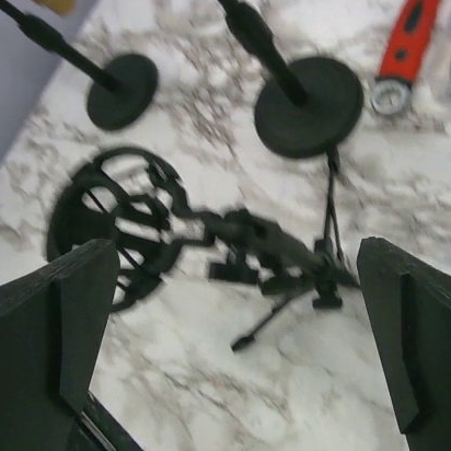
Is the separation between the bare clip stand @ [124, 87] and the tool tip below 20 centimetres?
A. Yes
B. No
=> B. No
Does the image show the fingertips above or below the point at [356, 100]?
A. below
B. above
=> A. below
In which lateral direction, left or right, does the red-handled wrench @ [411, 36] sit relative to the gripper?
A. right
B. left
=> A. right
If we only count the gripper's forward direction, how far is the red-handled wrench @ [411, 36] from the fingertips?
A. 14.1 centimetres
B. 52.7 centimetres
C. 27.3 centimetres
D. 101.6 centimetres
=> C. 27.3 centimetres
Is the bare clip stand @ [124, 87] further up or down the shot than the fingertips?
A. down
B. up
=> B. up
